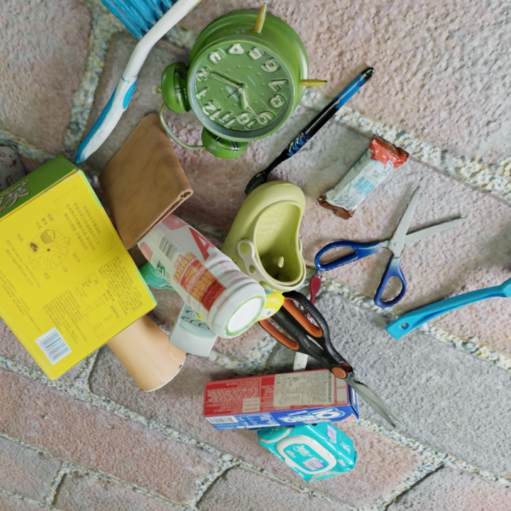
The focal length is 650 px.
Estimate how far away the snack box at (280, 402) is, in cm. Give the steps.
Edge pixels: (203, 405), (355, 393)
Physical span across the view ~ 20.8 cm
Span in pixels = sqrt((355 - 203)**2 + (405 - 393)**2) = 152 px
Depth = focal length * physical span / span in pixels = 650 * 20.8 / 152 = 88.9 cm
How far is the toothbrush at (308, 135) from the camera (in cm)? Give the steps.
Edge pixels: (245, 193), (372, 68)
Physical span across the view ~ 18.1 cm
Span in pixels = sqrt((372 - 245)**2 + (193 - 68)**2) = 178 px
Depth = focal length * physical span / span in pixels = 650 * 18.1 / 178 = 66.1 cm
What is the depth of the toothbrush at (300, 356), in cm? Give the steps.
Edge pixels: (318, 273), (299, 371)
Physical span across the view ~ 12.6 cm
Span in pixels = sqrt((318 - 299)**2 + (371 - 273)**2) = 100 px
Depth = focal length * physical span / span in pixels = 650 * 12.6 / 100 = 81.9 cm
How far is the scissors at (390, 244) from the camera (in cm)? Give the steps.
Edge pixels: (310, 300), (465, 218)
Physical span across the view ~ 19.5 cm
Span in pixels = sqrt((465 - 310)**2 + (300 - 218)**2) = 175 px
Depth = focal length * physical span / span in pixels = 650 * 19.5 / 175 = 72.4 cm
